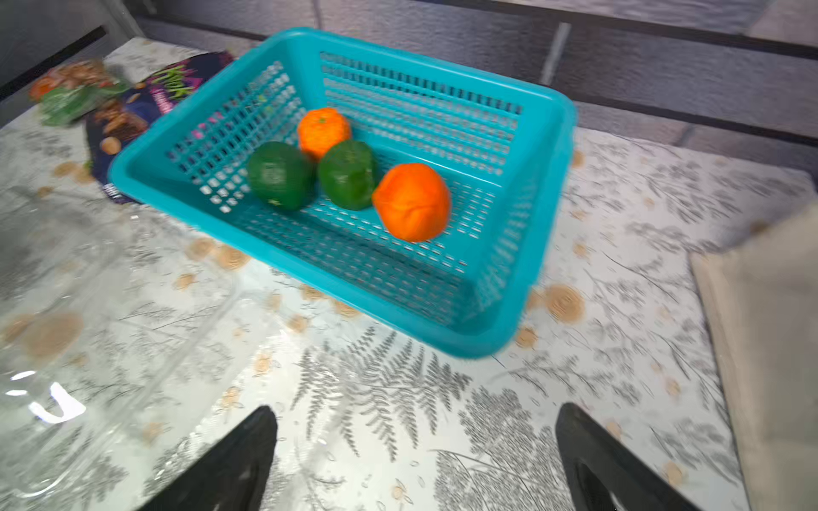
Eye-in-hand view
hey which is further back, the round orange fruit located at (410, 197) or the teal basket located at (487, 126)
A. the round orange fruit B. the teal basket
B
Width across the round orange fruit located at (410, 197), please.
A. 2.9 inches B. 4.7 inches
A
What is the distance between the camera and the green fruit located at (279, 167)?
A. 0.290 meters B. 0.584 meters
A
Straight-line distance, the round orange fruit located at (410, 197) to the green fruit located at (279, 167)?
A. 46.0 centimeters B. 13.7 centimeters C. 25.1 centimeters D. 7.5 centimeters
B
